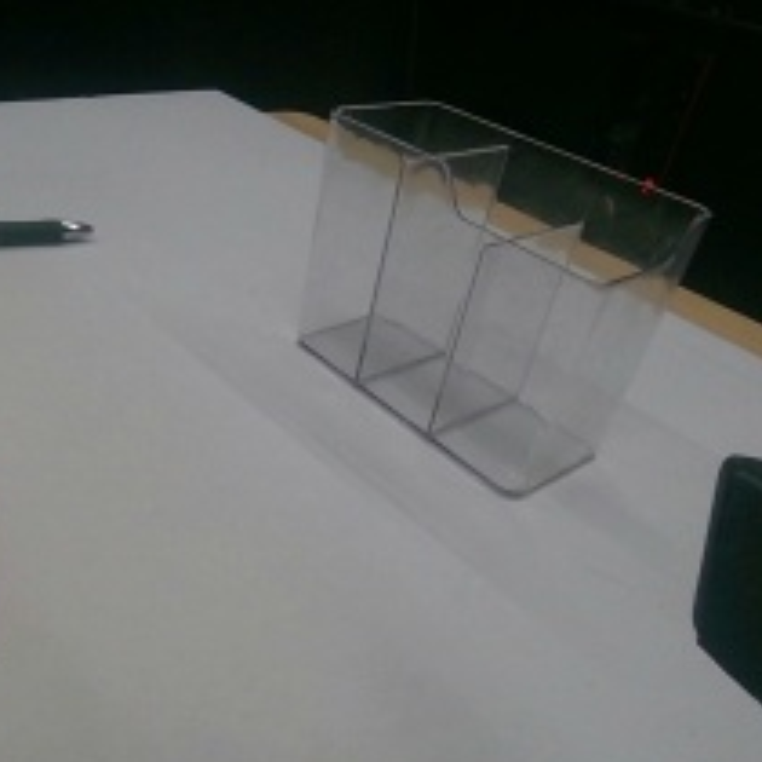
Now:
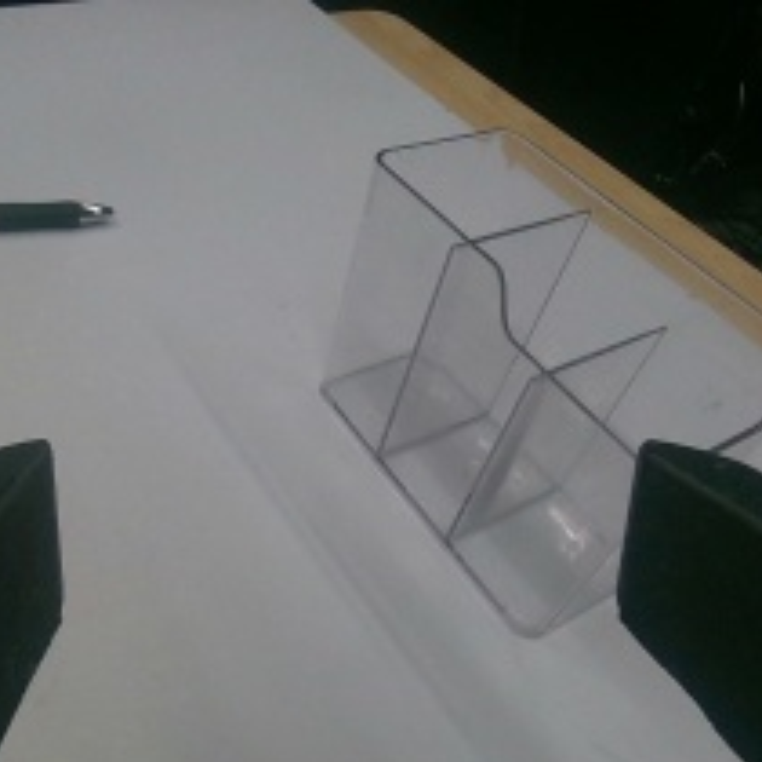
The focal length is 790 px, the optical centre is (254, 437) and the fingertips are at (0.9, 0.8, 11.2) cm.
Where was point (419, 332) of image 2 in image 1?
[377, 272]
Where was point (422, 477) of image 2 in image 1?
[399, 396]
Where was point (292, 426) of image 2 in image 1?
[274, 368]
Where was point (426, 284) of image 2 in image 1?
[382, 216]
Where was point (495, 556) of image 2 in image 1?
[474, 446]
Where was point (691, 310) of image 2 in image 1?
[604, 204]
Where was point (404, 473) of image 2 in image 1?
[382, 393]
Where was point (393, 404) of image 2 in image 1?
[361, 348]
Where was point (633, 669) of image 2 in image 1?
[610, 512]
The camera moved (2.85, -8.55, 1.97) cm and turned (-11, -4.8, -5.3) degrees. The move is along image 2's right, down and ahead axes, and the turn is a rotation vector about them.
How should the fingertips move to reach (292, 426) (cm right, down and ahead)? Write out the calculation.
Same point in image 1: (274, 368)
Lens distortion: small
Without the rotation = (274, 368) rotated by (11, 4.8, 5.3) degrees = (356, 215)
Disparity in y = 215 - 426 = -211 px
Pixels from centre = 215 - 437 = -222 px
Depth = (focal length * move down - pixels from centre * move ahead) / disparity = (790 * (-8.55) - (-222) * 1.97) / (-211) = (-6754.5 - (-437.34)) / (-211) = -6317.16 / (-211) = 29.9 cm
Right of the camera = (x - centre x) * depth / focal length = (292 - 254) * 29.9 / 790 = 1.4 cm
Down from the camera = (y - centre y) * depth / focal length = (426 - 437) * 29.9 / 790 = -0.4 cm
From the fingertips = (right, down, depth) - fingertips = (1.4, -0.4, 29.9) - (0.9, 0.8, 11.2) = (0.5, -1.2, 18.7) cm
If I closed now, would that point be between the fingertips? no
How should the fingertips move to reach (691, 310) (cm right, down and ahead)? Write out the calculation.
Same point in image 1: (604, 204)
Lens distortion: small
Without the rotation = (604, 204) rotated by (11, 4.8, 5.3) degrees = (749, 54)
Disparity in y = 54 - 310 = -256 px
Pixels from centre = 54 - 437 = -383 px
Depth = (focal length * move down - pixels from centre * move ahead) / disparity = (790 * (-8.55) - (-383) * 1.97) / (-256) = (-6754.5 - (-754.51)) / (-256) = -5999.99 / (-256) = 23.4 cm
Right of the camera = (x - centre x) * depth / focal length = (691 - 254) * 23.4 / 790 = 12.9 cm
Down from the camera = (y - centre y) * depth / focal length = (310 - 437) * 23.4 / 790 = -3.8 cm
From the fingertips = (right, down, depth) - fingertips = (12.9, -3.8, 23.4) - (0.9, 0.8, 11.2) = (12.0, -4.6, 12.2) cm
If I closed now, would that point be between the fingertips? no
